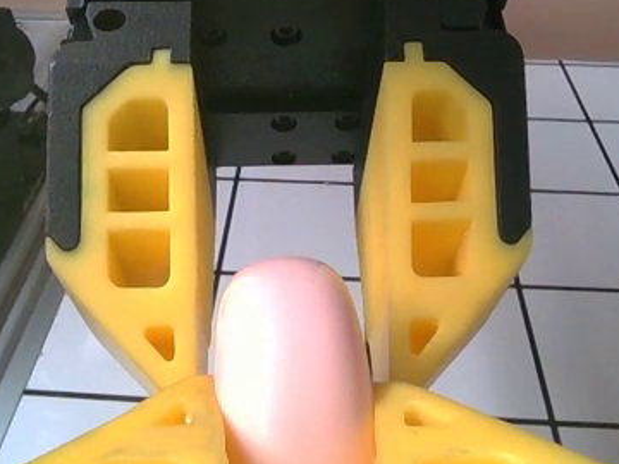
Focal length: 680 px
**What is the distance between point <604, 4> and the case at <291, 313>, measured point to point? In millimetres, please. Roughly is fine. Answer in a sentence.**
Taking depth into account, point <604, 4> and the case at <291, 313> are 744 mm apart.

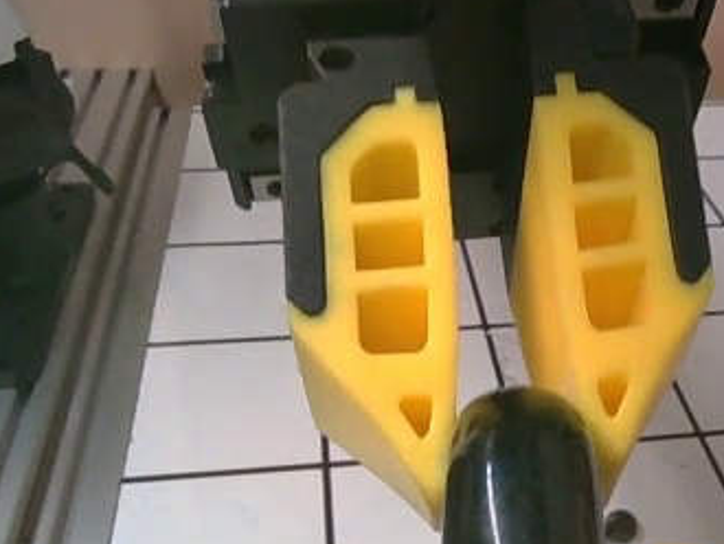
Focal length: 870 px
**What is the distance between point <88, 16> and point <692, 176>, measured point to point? In millimetres, please. Roughly is fine. Answer in a sentence.**
Taking depth into account, point <88, 16> and point <692, 176> are 744 mm apart.

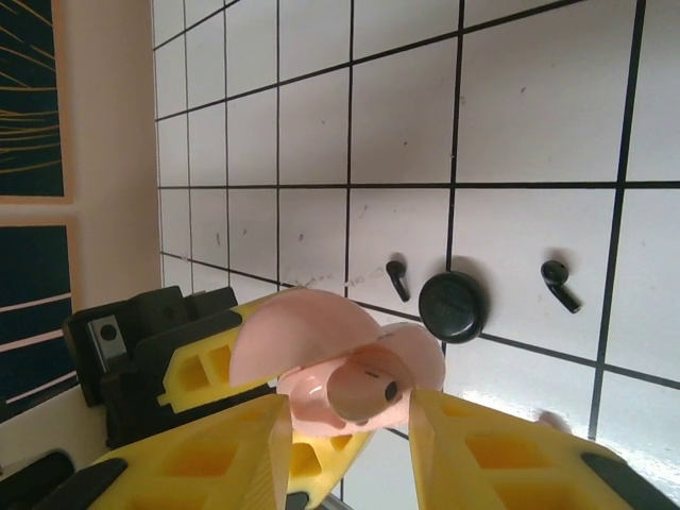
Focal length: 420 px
**What is the distance between the shut black charging case at <453, 306> and point <307, 247>, measured point to point? In millimetres, please. Roughly is fine. Answer in a sentence.**
Taking depth into account, the shut black charging case at <453, 306> and point <307, 247> are 171 mm apart.

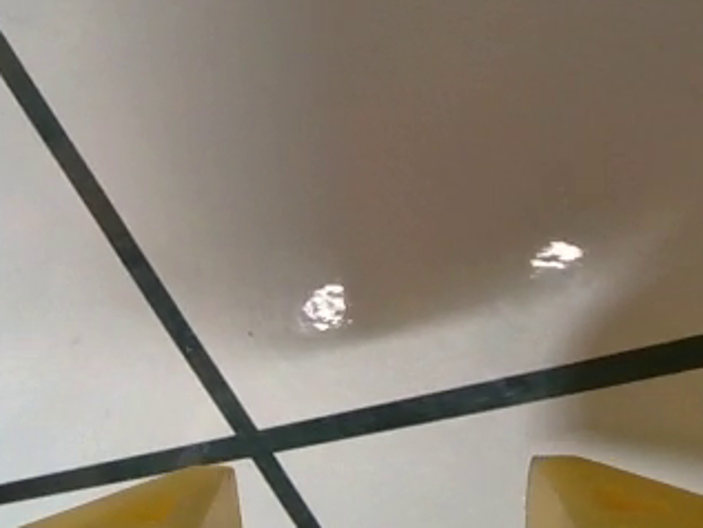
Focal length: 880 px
**What is the distance between point <282, 447> and point <540, 89>, measured point to point? In millimetres, please. Roughly is fine. Answer in a sentence.**
Taking depth into account, point <282, 447> and point <540, 89> are 62 mm apart.

